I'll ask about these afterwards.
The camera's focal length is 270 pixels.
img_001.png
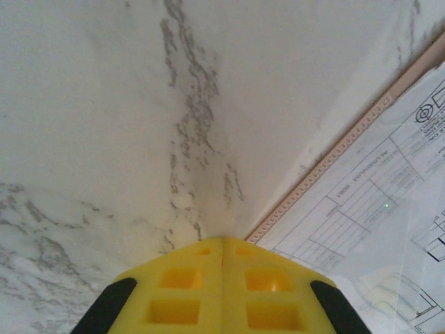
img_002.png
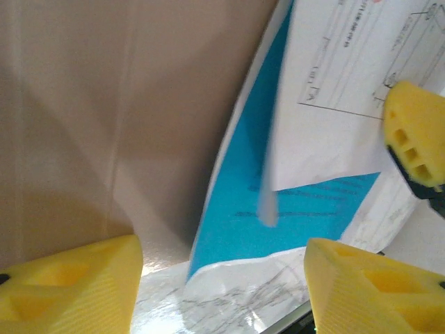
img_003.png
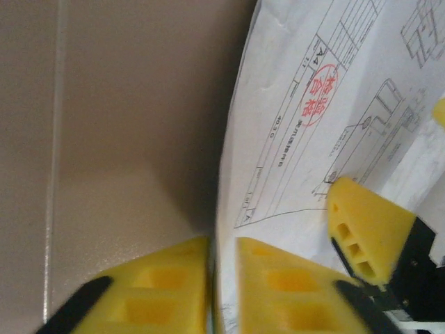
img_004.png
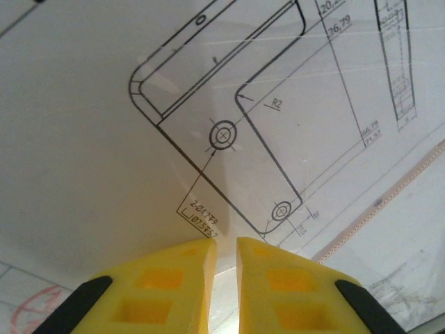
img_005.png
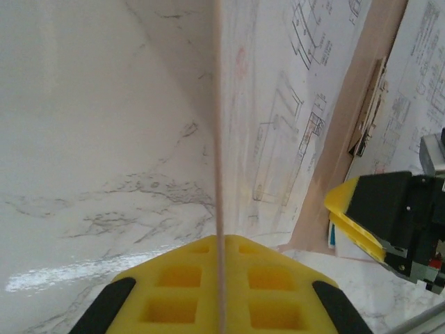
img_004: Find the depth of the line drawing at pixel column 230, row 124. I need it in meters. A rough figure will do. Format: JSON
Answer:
{"result_m": 0.08}
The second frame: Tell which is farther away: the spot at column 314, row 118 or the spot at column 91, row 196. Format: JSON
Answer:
{"result": "spot at column 314, row 118"}
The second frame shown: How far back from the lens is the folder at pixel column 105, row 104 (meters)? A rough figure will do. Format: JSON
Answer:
{"result_m": 0.06}
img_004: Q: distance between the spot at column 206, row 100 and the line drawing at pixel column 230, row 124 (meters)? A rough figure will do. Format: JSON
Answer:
{"result_m": 0.01}
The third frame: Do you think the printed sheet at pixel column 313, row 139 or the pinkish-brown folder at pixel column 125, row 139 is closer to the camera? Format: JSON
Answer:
{"result": "pinkish-brown folder"}
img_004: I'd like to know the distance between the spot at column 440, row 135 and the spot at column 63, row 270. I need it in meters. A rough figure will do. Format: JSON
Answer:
{"result_m": 0.16}
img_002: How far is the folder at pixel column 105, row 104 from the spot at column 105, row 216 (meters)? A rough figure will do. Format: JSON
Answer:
{"result_m": 0.03}
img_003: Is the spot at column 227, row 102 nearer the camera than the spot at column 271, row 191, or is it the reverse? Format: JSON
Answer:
{"result": "spot at column 227, row 102"}
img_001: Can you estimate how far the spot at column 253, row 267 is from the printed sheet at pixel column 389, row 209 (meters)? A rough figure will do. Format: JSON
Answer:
{"result_m": 0.07}
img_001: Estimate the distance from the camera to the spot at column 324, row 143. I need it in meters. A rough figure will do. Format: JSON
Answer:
{"result_m": 0.08}
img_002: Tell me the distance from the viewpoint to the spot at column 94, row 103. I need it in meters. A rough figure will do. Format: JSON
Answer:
{"result_m": 0.06}
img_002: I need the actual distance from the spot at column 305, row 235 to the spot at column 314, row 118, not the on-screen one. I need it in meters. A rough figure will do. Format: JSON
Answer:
{"result_m": 0.10}
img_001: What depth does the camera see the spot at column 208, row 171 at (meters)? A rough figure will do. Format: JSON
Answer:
{"result_m": 0.07}
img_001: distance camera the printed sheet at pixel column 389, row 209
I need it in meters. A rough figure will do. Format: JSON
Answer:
{"result_m": 0.11}
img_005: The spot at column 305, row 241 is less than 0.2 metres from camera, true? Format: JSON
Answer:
{"result": false}
